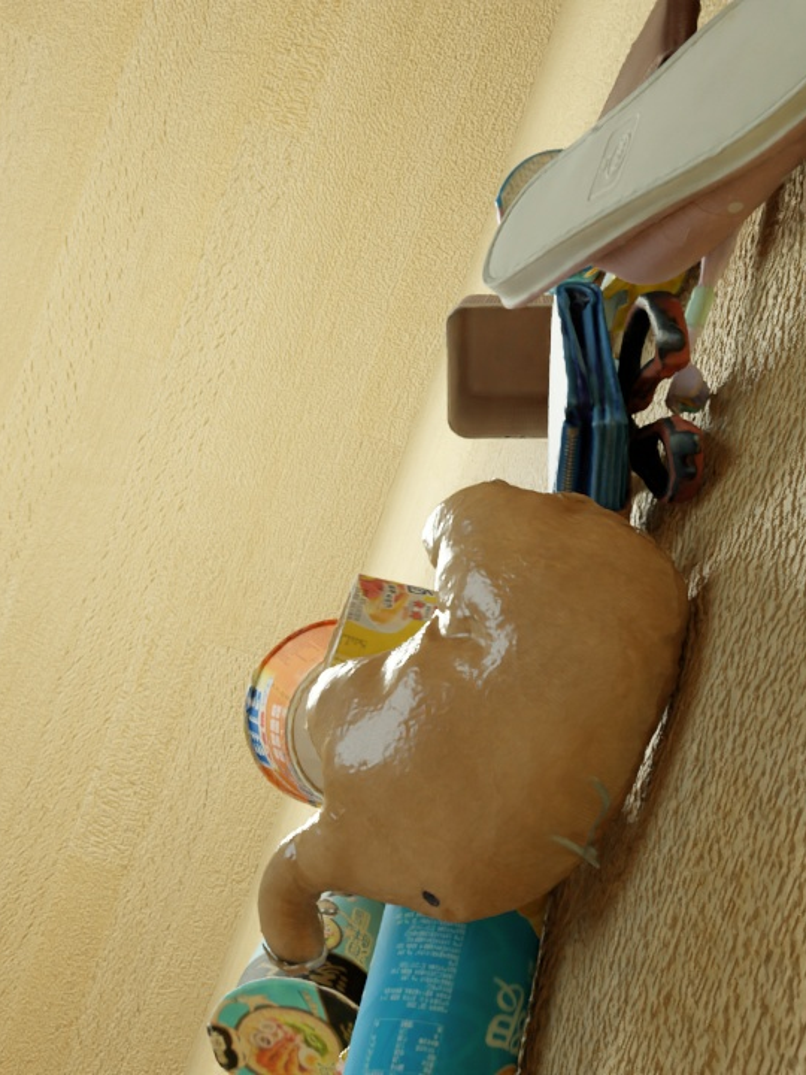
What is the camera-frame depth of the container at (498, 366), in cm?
95.1
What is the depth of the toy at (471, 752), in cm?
53.5
